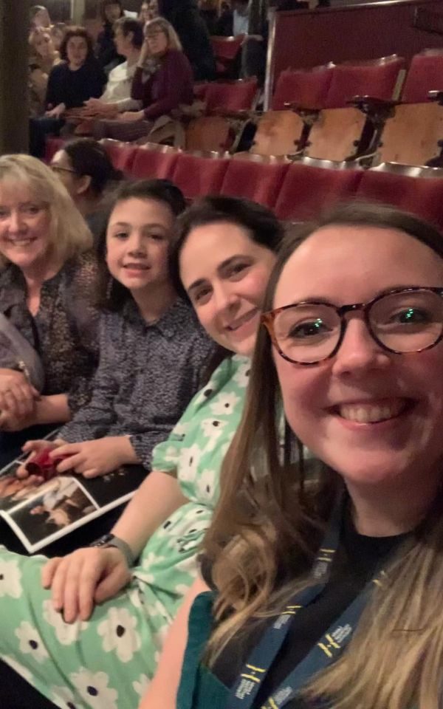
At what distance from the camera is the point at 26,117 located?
3.45 metres

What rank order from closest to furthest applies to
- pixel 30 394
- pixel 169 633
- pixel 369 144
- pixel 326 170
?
pixel 169 633 → pixel 30 394 → pixel 326 170 → pixel 369 144

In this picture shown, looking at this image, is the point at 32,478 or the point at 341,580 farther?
the point at 32,478

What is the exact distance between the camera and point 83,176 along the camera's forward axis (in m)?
2.06

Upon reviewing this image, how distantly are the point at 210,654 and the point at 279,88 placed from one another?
3.91 metres

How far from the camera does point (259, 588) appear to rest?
0.67 metres

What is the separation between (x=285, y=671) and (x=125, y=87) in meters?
4.53

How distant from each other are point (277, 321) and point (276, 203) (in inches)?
82.2

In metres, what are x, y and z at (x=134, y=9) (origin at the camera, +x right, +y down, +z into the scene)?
(-0.83, -3.30, 6.89)

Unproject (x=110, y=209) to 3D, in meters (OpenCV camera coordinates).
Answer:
(-0.21, -0.28, 1.38)

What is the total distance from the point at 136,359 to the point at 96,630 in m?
0.53

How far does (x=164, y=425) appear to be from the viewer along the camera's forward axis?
125cm

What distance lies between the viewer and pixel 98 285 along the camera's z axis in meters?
1.41

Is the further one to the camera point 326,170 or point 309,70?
point 309,70

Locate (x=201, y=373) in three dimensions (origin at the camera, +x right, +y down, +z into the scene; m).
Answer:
(-0.03, 0.03, 1.21)

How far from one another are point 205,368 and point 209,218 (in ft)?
0.85

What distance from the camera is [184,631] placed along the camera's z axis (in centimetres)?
72

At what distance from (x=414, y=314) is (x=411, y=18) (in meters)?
3.72

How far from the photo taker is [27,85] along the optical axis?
345cm

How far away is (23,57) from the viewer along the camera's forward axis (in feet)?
11.1

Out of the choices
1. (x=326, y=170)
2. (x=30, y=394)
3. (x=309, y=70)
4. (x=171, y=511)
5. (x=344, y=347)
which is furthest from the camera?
(x=309, y=70)

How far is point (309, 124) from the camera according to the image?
3418mm
